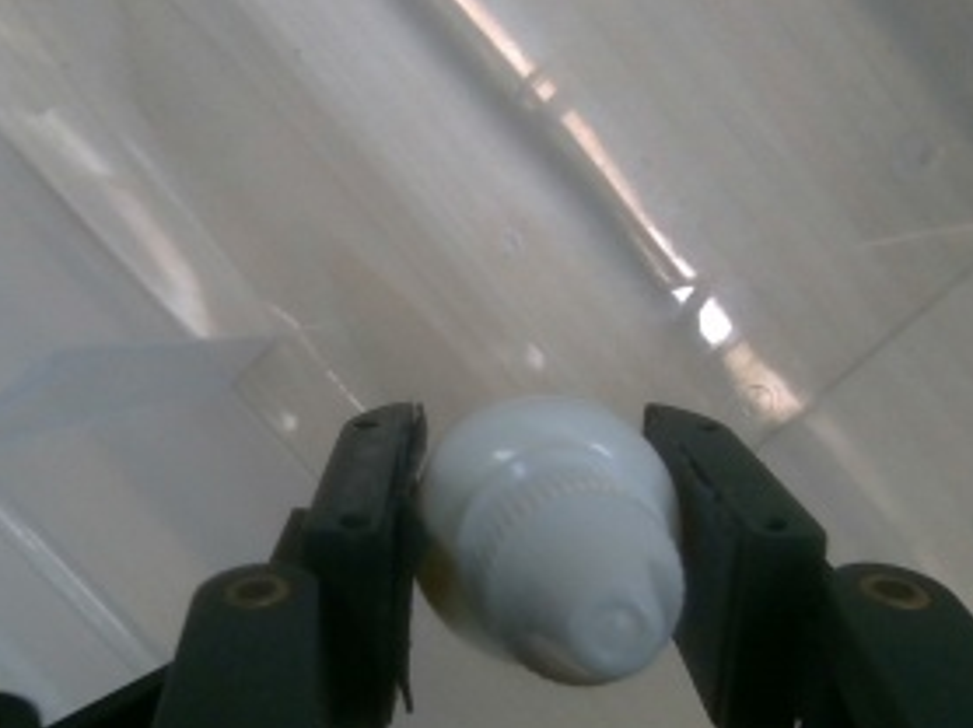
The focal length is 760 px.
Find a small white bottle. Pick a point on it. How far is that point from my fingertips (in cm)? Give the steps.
Where the fingertips would meet: pixel (517, 457), depth: about 11.2 cm
Small white bottle: pixel (554, 579), depth: about 7.0 cm
Ahead = object depth - fingertip depth = 7.0 - 11.2 = -4.2 cm
Right of the fingertips: about 0.0 cm
Down from the fingertips: about 0.9 cm
Total distance = sqrt(ahead^2 + right^2 + down^2) = sqrt((-4.2)^2 + 0.0^2 + 0.9^2) = 4.3 cm
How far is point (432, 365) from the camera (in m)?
0.177
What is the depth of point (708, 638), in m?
0.080
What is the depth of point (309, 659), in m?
0.060
